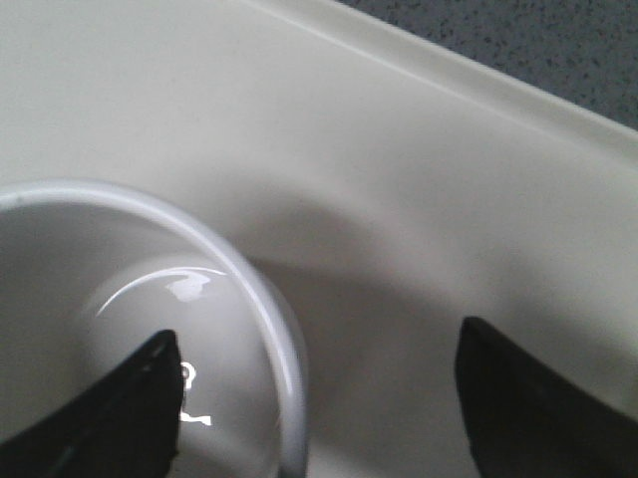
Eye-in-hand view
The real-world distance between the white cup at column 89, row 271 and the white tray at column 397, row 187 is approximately 10.9 centimetres.
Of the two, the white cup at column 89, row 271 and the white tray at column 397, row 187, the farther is the white tray.
